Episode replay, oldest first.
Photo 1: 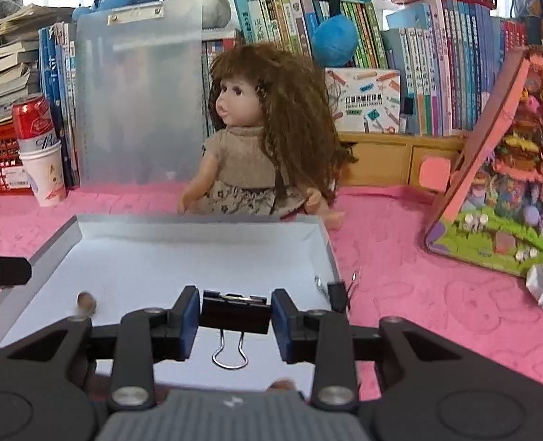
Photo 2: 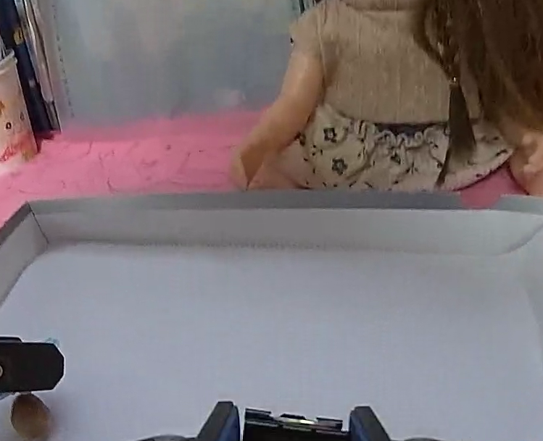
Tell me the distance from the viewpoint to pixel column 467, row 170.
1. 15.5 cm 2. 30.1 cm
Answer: 2
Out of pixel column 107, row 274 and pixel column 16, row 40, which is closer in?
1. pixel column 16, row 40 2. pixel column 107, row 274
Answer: 2
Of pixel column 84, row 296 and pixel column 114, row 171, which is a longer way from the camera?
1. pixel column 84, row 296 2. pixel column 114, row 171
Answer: 2
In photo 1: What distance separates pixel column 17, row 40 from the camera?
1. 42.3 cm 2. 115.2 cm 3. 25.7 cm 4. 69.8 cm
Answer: 1
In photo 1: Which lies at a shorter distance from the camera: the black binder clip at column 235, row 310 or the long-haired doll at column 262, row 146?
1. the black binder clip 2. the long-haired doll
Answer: 1
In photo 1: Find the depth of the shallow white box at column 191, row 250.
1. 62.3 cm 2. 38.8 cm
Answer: 2
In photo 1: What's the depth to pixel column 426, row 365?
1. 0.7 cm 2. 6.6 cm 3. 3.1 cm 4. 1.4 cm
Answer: 2
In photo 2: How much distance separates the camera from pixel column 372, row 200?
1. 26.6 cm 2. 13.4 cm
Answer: 1
